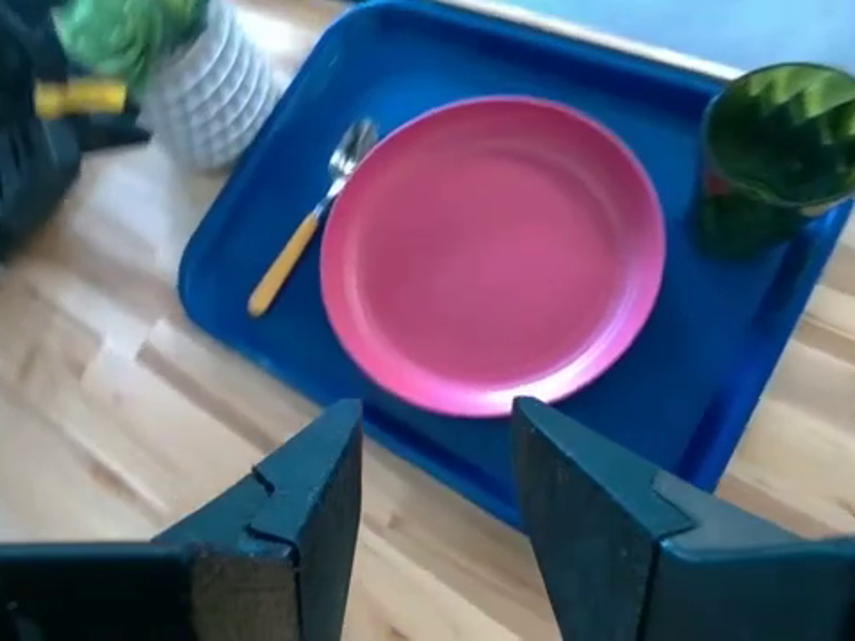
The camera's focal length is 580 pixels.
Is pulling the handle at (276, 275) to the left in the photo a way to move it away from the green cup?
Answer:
Yes
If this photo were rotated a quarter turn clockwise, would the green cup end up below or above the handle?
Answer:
Below
